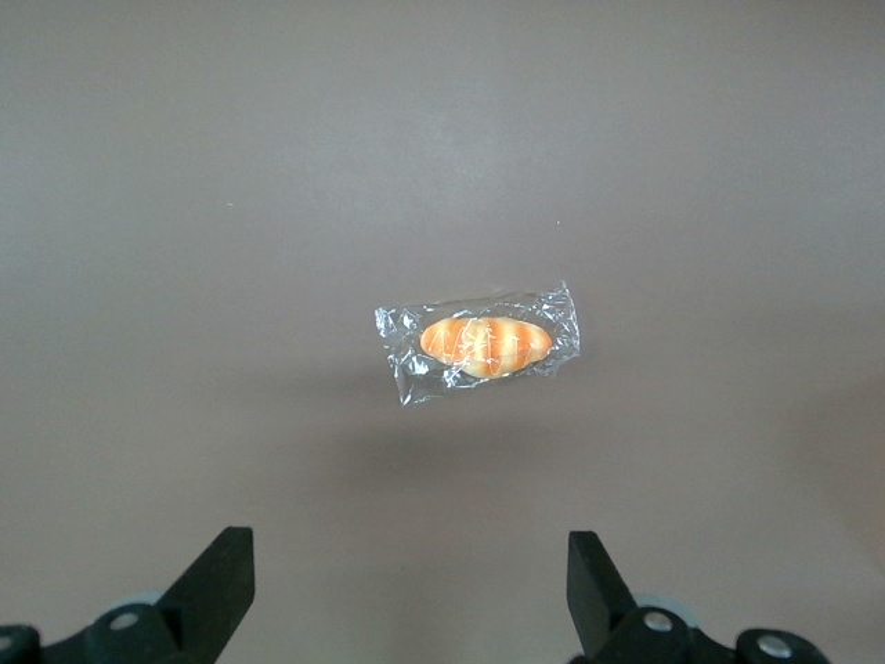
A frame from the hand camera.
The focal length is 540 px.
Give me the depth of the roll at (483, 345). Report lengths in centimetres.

~55.3 centimetres.

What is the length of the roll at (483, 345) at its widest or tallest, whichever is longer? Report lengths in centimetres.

~13.6 centimetres.

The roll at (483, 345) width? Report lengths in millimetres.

~64 millimetres.

